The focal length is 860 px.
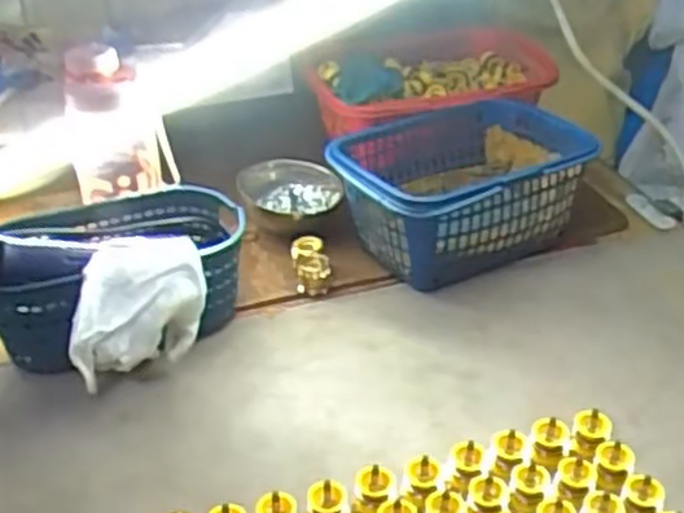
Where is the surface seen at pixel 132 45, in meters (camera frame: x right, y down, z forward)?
(-0.260, -0.262, 1.082)

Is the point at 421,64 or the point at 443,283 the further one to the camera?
the point at 421,64

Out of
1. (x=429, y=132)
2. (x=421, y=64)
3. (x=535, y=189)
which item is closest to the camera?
(x=535, y=189)

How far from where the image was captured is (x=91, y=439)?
2.170 ft

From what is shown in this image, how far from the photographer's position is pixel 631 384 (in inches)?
27.60

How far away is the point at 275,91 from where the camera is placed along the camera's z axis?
103.5 cm

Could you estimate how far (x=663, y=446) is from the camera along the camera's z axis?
641 mm

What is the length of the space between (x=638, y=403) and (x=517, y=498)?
0.601ft

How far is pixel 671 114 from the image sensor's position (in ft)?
3.83

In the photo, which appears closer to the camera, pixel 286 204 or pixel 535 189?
pixel 535 189

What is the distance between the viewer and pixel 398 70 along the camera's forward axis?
39.05 inches

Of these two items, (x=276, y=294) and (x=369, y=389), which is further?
(x=276, y=294)

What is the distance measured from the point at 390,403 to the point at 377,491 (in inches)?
5.61

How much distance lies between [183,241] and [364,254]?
0.647 ft

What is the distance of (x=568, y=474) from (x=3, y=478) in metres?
0.41

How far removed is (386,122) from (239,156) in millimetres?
313

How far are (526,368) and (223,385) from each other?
0.837 ft

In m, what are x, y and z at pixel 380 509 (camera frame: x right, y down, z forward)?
(0.024, 0.161, 0.546)

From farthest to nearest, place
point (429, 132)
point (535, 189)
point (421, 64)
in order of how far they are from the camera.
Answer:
point (421, 64), point (429, 132), point (535, 189)

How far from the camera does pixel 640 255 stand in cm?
84.5

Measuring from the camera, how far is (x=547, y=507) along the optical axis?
0.54m

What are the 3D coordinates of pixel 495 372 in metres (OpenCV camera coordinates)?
(0.130, 0.098, 0.722)

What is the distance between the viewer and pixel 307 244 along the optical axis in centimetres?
83.5
